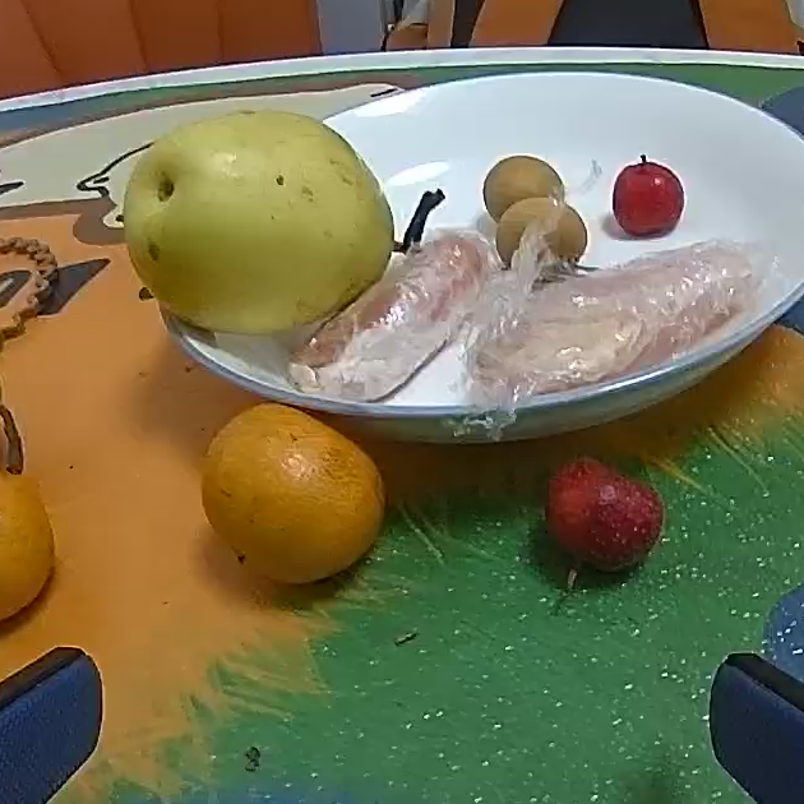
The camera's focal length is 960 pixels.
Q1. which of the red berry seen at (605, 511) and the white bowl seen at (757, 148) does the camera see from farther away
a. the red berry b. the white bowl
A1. b. the white bowl

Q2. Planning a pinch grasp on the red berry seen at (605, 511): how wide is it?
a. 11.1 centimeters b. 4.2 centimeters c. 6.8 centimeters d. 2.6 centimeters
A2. d. 2.6 centimeters

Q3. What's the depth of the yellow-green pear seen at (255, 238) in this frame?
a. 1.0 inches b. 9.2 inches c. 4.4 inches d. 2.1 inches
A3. b. 9.2 inches

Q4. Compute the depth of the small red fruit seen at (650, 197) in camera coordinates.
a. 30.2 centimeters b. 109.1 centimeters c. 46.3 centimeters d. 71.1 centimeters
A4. a. 30.2 centimeters

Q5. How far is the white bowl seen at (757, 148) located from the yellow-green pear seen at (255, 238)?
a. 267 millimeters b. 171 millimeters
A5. b. 171 millimeters

